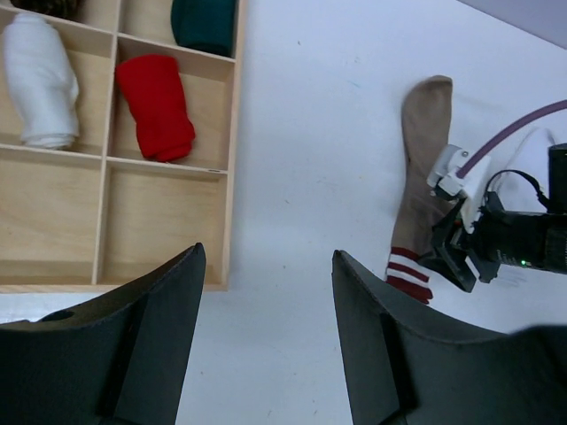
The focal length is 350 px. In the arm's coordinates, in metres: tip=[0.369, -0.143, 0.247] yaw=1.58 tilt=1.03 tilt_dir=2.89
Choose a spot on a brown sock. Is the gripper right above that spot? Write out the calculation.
Brown sock: pixel (426, 110)
Going straight down, the gripper lands at: (189, 248)
Gap right in the image ≈ 0.314 m
Gap up in the image ≈ 0.198 m
Image right, in the arm's axes = (cos(yaw), sin(yaw)) = (cos(1.58), sin(1.58)) = (-0.009, 1.000)
Image up, in the arm's axes = (-sin(yaw), cos(yaw)) = (-1.000, -0.009)
Move = gap right × image right + gap up × image up = 0.314 × (-0.009, 1.000) + 0.198 × (-1.000, -0.009) = (-0.201, 0.312) m
Goal = tip + move = (0.369, -0.143) + (-0.201, 0.312) = (0.168, 0.169) m
Length of the move = √((-0.201)² + 0.312²) = 0.371 m
Lined up (within 0.02 m)? 0.371 ≥ 0.02, so no
